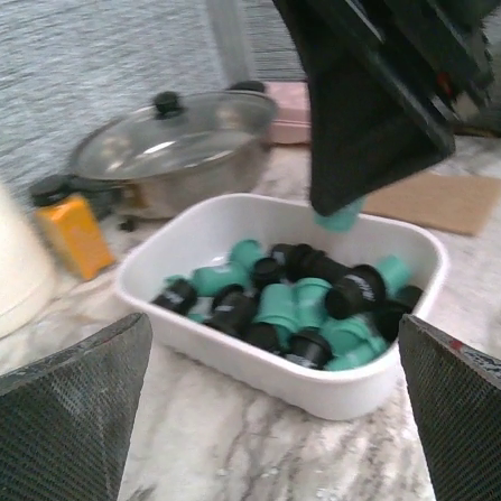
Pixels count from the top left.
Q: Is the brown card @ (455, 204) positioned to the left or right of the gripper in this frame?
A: right
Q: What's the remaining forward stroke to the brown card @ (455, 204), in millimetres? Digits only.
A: 261
